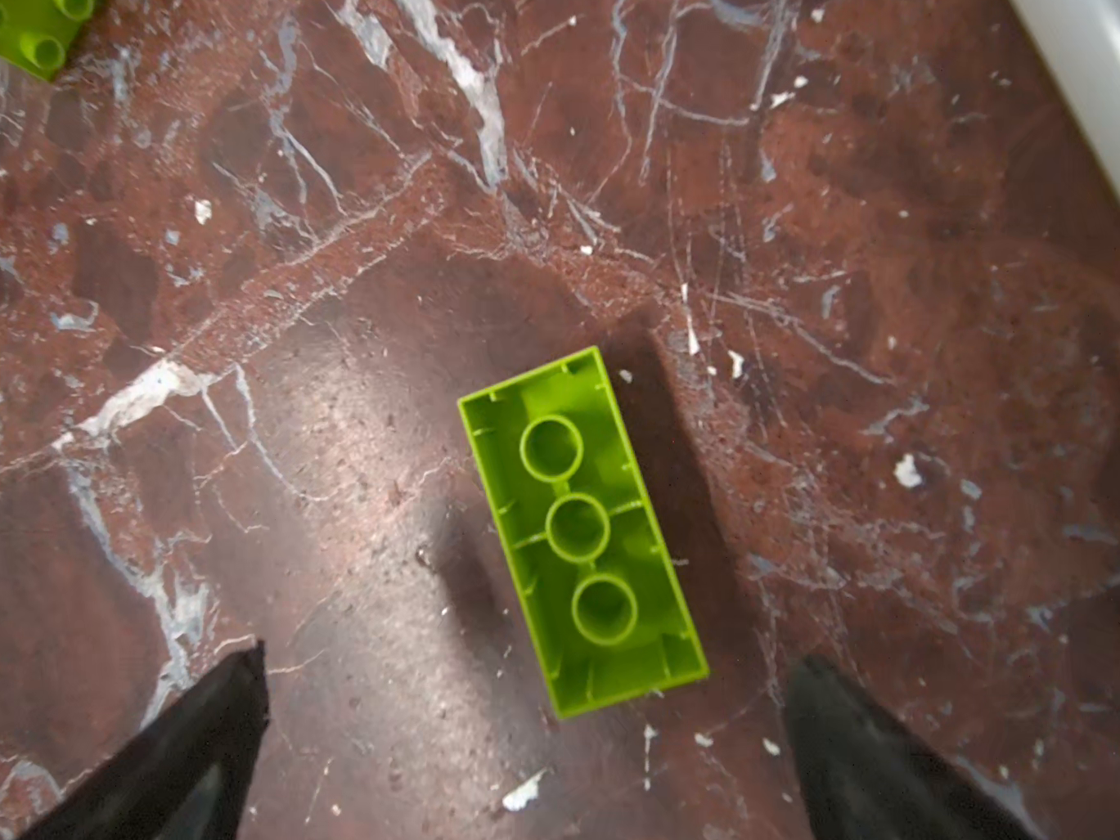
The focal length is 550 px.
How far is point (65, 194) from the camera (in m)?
0.165
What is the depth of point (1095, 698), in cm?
11.5
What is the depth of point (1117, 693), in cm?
11.4
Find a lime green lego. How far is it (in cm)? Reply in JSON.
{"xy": [616, 643], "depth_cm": 11.3}
